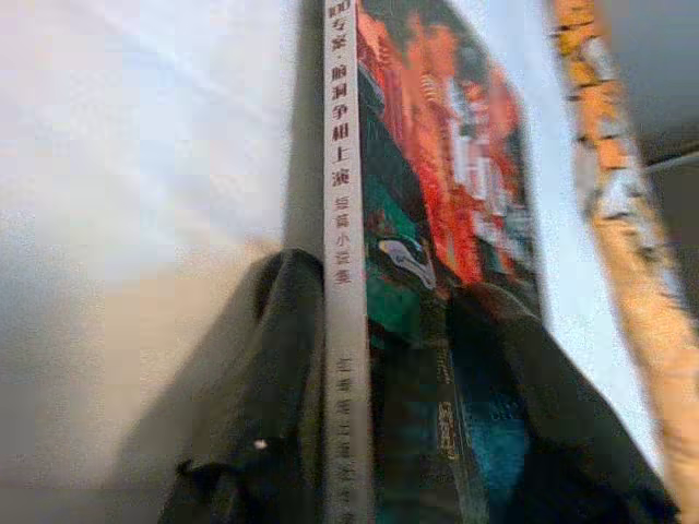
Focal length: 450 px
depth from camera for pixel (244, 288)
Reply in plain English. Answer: I'd estimate 9.4cm.
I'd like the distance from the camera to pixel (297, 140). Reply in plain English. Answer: Close to 11.4cm.
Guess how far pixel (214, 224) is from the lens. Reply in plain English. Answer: The depth is 9.3cm.
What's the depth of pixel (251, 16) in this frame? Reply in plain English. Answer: Approximately 11.1cm.
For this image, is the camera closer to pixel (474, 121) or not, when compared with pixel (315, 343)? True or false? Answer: false
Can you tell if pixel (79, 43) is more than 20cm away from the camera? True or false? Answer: false
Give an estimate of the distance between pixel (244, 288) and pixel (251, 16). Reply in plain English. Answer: They're about 6.9cm apart.
